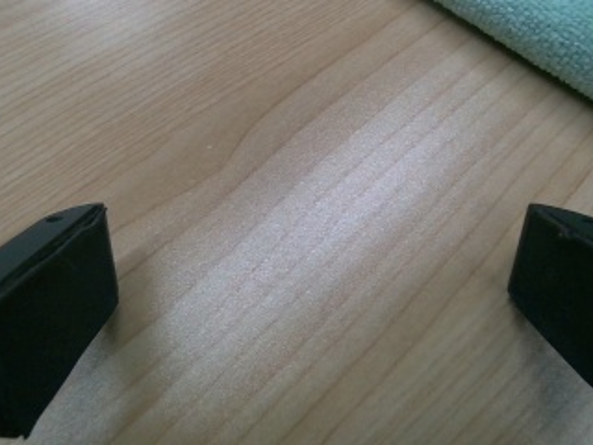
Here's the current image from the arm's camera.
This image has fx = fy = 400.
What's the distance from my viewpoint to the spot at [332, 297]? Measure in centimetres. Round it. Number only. 10
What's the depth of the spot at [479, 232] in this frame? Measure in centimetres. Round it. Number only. 10
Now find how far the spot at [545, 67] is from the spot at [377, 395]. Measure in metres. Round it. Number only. 0.11
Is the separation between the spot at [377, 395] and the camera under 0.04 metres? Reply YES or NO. NO
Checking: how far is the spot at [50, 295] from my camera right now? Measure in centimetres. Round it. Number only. 6
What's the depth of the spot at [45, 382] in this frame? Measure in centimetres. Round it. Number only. 6
